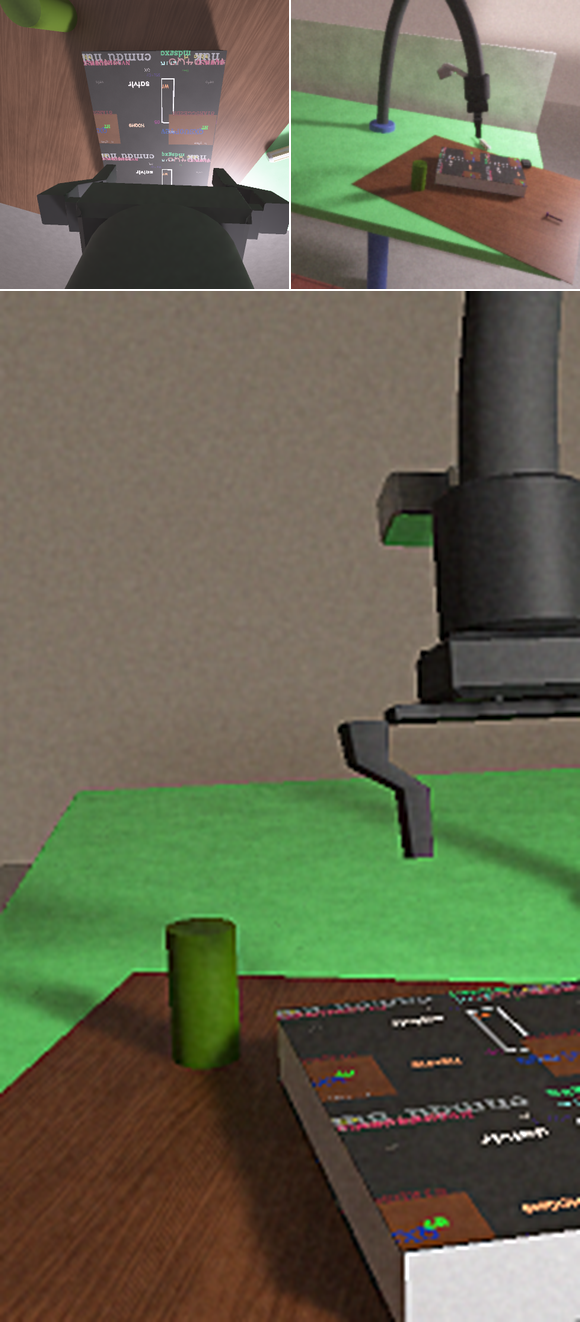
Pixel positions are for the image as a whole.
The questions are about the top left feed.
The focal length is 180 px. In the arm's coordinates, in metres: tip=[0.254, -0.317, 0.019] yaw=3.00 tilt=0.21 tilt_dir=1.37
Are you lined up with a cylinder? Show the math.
Cylinder: at (41, 13)
Spot straight below the gripper: (166, 132)
Gap right in the picture ≈ -0.110 m
Gap up in the picture ≈ 0.122 m
Picture right, in the arm's axes = (cos(yaw), sin(yaw)) = (cos(3.00), sin(3.00)) = (-0.990, 0.141)
Picture up, in the arm's axes = (-sin(yaw), cos(yaw)) = (-0.141, -0.990)
Move = gap right · picture right + gap up · picture up = -0.110 · (-0.990, 0.141) + 0.122 · (-0.141, -0.990) = (0.092, -0.136) m
Target = tip + move = (0.254, -0.317) + (0.092, -0.136) = (0.346, -0.453) m
Distance to move = √(0.092² + (-0.136)²) = 0.164 m
Lined up (within 0.02 m)? 0.164 ≥ 0.02, so no
